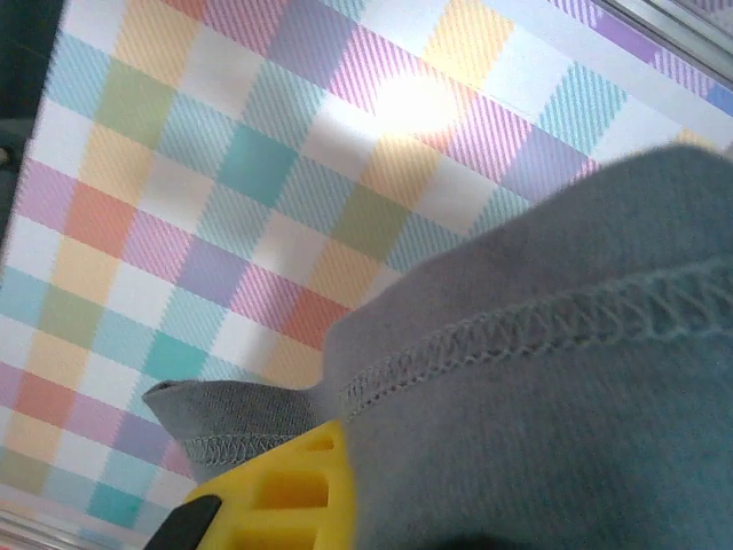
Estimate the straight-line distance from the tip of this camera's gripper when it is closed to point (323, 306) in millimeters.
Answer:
594

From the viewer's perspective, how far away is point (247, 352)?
71.4cm

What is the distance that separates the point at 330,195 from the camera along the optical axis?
2.053ft

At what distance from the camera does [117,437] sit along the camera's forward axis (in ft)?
2.551

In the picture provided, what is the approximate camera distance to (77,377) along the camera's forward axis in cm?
73.7

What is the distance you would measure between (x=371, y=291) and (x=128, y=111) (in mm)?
411

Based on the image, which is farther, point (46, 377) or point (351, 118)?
point (46, 377)

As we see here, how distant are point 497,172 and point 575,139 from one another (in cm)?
10.8

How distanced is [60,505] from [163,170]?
680 millimetres

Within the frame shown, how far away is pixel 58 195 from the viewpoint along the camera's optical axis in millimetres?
631

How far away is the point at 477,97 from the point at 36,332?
0.751 meters

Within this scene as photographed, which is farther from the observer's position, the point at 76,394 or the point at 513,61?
the point at 76,394

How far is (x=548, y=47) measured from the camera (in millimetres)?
557

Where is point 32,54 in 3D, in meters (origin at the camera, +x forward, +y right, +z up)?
(2.614, -1.925, 1.301)

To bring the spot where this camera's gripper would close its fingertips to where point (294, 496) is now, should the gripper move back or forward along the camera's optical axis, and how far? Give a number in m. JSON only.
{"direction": "back", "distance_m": 0.020}

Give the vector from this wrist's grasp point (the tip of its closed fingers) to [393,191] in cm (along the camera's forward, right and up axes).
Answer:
(52.9, 4.3, 15.2)

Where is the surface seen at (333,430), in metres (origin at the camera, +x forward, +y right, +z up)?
(0.085, -0.005, -0.029)

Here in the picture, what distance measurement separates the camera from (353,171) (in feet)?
2.014

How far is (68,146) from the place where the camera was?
0.607 metres

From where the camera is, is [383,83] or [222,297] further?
[222,297]

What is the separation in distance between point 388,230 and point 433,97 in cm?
18.5

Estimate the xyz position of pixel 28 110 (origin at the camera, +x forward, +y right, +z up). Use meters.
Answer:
(2.710, -2.026, 1.010)

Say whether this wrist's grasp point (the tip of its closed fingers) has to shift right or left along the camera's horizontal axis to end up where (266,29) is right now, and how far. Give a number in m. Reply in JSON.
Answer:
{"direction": "left", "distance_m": 0.119}

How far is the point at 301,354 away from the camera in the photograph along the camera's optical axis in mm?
714

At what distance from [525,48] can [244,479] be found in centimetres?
62.4
